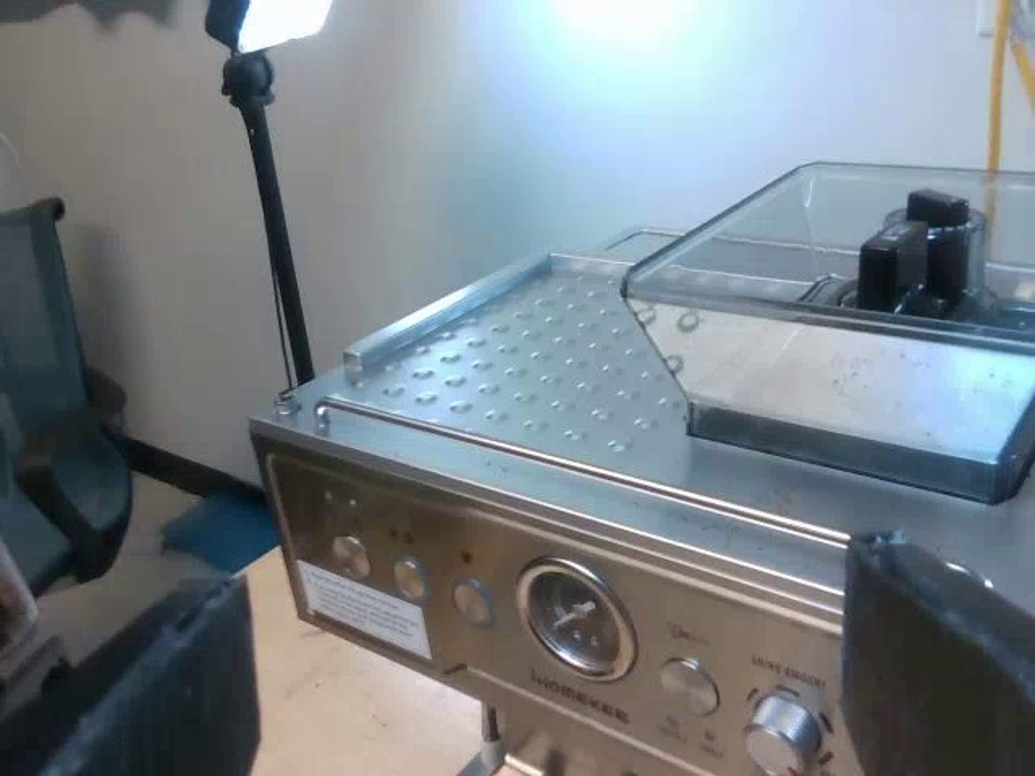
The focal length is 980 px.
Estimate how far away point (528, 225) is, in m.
1.447
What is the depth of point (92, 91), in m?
2.072
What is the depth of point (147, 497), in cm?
267.5
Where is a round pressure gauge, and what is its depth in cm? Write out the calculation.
Location: (570, 607)
Edge pixels: (526, 567), (628, 669)
Span in pixels = sqrt((628 - 526)^2 + (669 - 567)^2) = 144 px
True span: about 4.6 cm
Depth = focal length * true span / span in pixels = 980 * 4.6 / 144 = 31.3 cm
